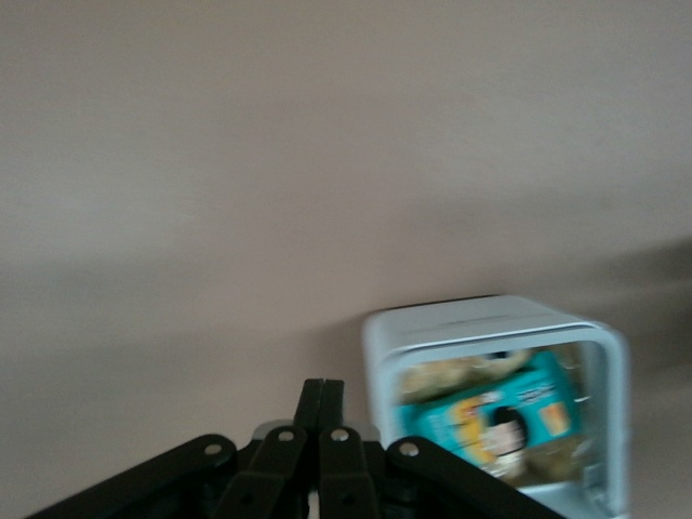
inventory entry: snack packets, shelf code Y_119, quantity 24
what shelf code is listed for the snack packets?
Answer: Y_119
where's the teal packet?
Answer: inside the pale blue-grey bin
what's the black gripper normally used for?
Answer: grabbing and picking things up
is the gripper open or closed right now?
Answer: it looks closed, with the fingertips together.
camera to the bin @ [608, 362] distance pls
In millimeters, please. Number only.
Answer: 238
